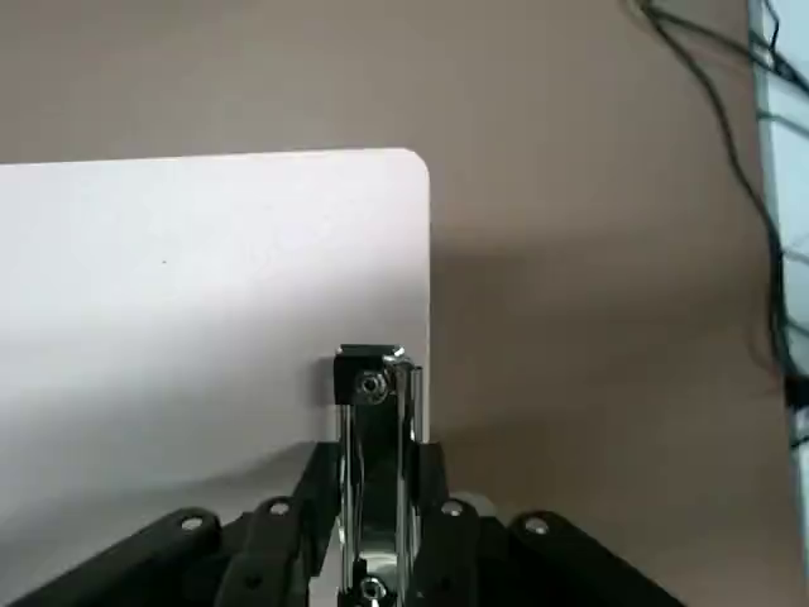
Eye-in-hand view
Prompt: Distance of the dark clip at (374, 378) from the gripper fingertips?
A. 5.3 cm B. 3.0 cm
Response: B

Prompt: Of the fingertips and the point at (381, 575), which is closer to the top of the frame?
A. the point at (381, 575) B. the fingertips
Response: B

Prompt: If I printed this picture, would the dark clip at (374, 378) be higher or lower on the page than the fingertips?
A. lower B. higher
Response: B

